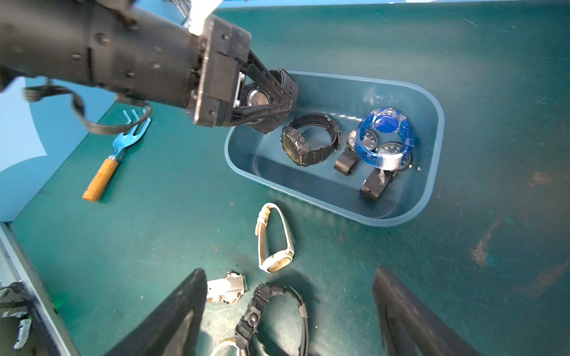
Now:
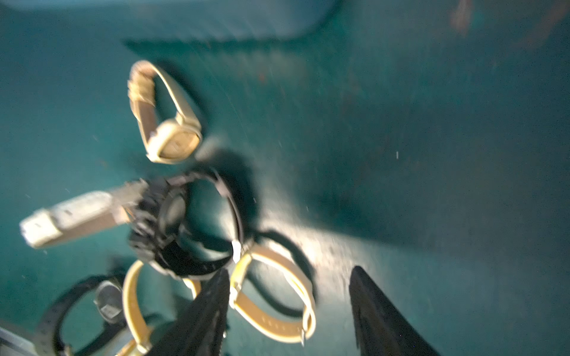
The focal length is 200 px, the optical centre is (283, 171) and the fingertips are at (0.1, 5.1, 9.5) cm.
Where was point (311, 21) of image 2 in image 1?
[383, 225]
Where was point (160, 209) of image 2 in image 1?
[263, 311]
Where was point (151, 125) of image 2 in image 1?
[263, 241]
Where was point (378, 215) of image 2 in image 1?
out of view
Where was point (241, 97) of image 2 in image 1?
[324, 245]
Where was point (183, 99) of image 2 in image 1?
[289, 235]
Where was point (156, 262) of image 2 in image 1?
[244, 351]
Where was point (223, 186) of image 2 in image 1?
[303, 310]
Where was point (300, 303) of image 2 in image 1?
out of view
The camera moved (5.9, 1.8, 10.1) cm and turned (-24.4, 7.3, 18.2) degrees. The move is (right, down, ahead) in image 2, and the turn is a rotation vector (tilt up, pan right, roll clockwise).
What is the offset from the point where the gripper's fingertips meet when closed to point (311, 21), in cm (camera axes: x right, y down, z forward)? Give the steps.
Match in image 1: (383, 225)
Lens distortion: small, but non-square pixels can throw off triangulation
Estimated depth ≈ 14.5 cm
Right of the camera ≈ 2.1 cm
Down from the camera ≈ -10.2 cm
Offset = (right, down, depth) - fingertips = (2.1, -10.2, 14.5) - (0.1, 5.1, 9.5) = (2.0, -15.3, 5.0) cm
Between the fingers? no
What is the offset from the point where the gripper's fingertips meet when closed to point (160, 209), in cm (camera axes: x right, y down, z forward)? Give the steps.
Match in image 1: (263, 311)
Lens distortion: small
With the camera's turn undone = (263, 311) rotated by (24.4, -7.3, -18.2) degrees = (268, 213)
Disparity in x = 268 - 160 = 108 px
Pixels from centre = 268 - 283 = -15 px
Depth = (focal length × move right - pixels from centre × move ahead) / disparity = (200 × 5.9 - (-15) × 10.1) / 108 = (1180 - (-151.5)) / 108 = 1331.5 / 108 = 12.3 cm
Right of the camera = (x - centre x) × depth / focal length = (160 - 283) × 12.3 / 200 = -7.6 cm
Down from the camera = (y - centre y) × depth / focal length = (209 - 171) × 12.3 / 200 = 2.3 cm
Offset = (right, down, depth) - fingertips = (-7.6, 2.3, 12.3) - (0.1, 5.1, 9.5) = (-7.7, -2.8, 2.8) cm
Between the fingers? no
